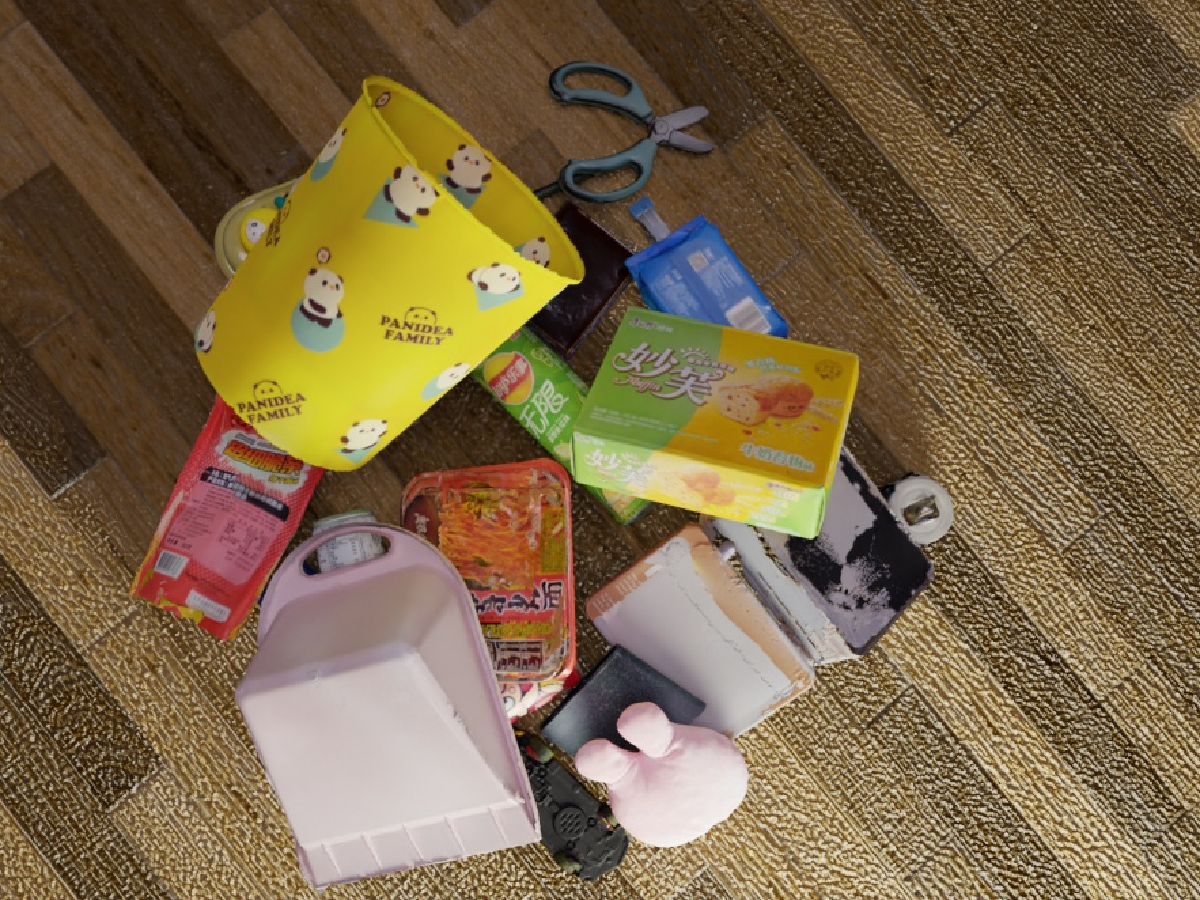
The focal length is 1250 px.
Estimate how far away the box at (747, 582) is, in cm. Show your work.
Opposite edges: (656, 670), (938, 484)
True size ~ 29.5 cm
Size in the image = sqrt((938 - 656)**2 + (670 - 484)**2) = 338 px
Distance = focal length * true size / size in the image = 1250 * 29.5 / 338 = 109.1 cm
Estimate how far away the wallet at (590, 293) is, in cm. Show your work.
Opposite edges: (607, 231), (529, 327)
True size ~ 11.6 cm
Size in the image = sqrt((607 - 529)**2 + (327 - 231)**2) = 124 px
Distance = focal length * true size / size in the image = 1250 * 11.6 / 124 = 116.9 cm
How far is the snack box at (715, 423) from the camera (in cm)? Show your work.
Opposite edges: (588, 391), (840, 451)
True size ~ 21.7 cm
Size in the image = sqrt((840 - 588)**2 + (451 - 391)**2) = 259 px
Distance = focal length * true size / size in the image = 1250 * 21.7 / 259 = 104.7 cm
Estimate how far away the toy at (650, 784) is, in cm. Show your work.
Opposite edges: (623, 710), (716, 825)
True size ~ 12.6 cm
Size in the image = sqrt((716 - 623)**2 + (825 - 710)**2) = 148 px
Distance = focal length * true size / size in the image = 1250 * 12.6 / 148 = 106.4 cm
